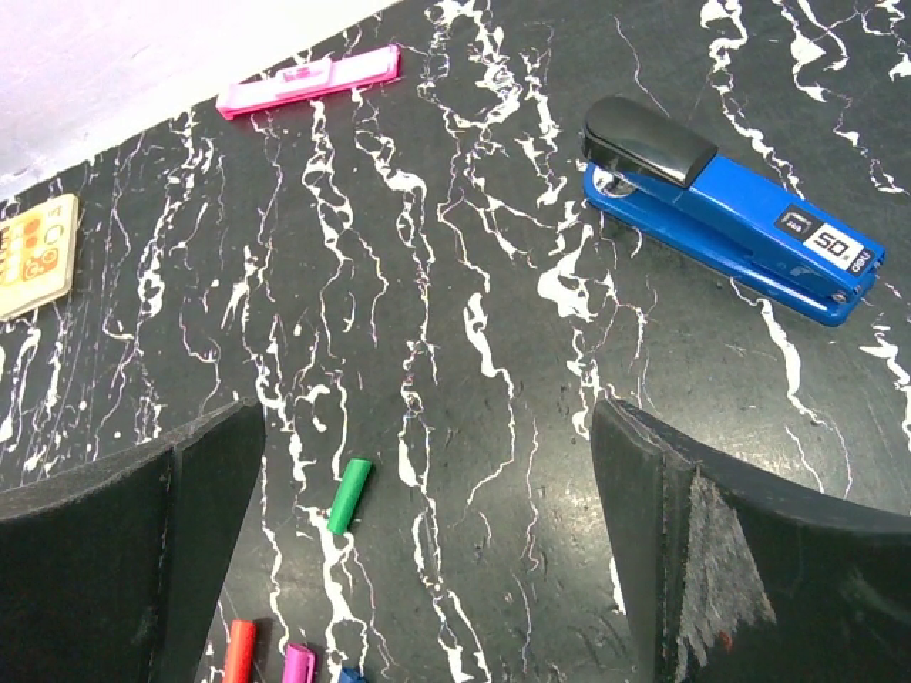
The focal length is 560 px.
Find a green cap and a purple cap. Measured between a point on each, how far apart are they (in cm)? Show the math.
Green cap: pixel (359, 468), depth ≈ 30.5 cm
Purple cap: pixel (299, 658), depth ≈ 28.2 cm
Gap across the image ≈ 9.6 cm
Depth gap = 30.5 − 28.2 = 2.3 cm
Distance = √(gap across the image² + depth gap²) = √(9.6² + 2.3²) = 9.9 cm
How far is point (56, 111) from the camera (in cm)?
49.9
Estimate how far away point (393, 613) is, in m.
0.282
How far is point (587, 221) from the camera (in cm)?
31.8
